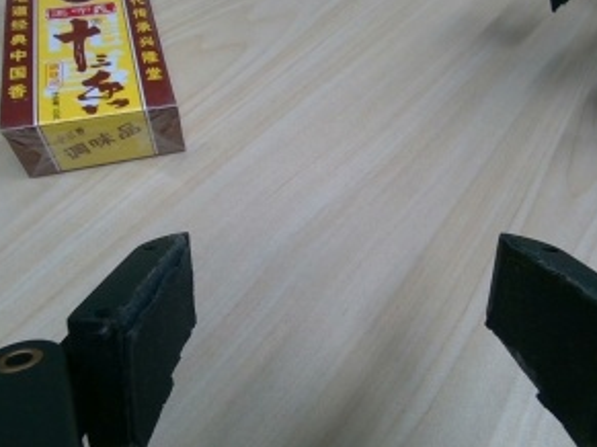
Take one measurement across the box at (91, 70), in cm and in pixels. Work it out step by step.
True size ≈ 5.7 cm
Edge pixels: (3, 86), (161, 58)
Size in the image = √((161 - 3)² + (86 - 58)²) = 160 px
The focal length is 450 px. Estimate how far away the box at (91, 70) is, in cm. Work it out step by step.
Depth = focal length × true size / size in the image = 450 × 5.7 / 160 = 16.0 cm
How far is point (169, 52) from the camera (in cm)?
21.6
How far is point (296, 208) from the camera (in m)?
0.17
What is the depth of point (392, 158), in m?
0.19
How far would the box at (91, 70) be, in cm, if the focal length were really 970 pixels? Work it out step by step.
Depth = focal length × true size / size in the image = 970 × 5.7 / 160 = 34.6 cm
